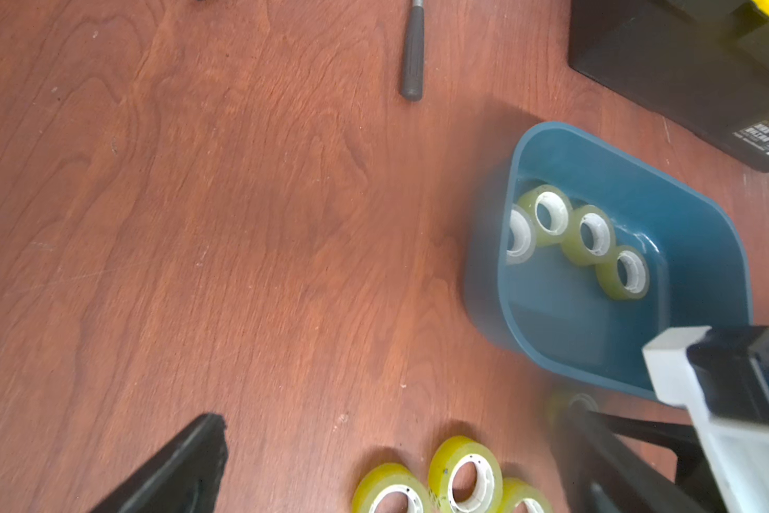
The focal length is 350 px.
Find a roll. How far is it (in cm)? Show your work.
Position in the image: (451, 460)
Edges: (428, 481), (502, 481)
Size in pixels = 502 - 428 = 74 px
Physical size: about 5.1 cm
Depth = focal length * physical size / size in pixels = 350 * 5.1 / 74 = 24.1 cm
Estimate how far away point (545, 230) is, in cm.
29.3
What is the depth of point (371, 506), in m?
0.211
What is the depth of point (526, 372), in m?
0.283
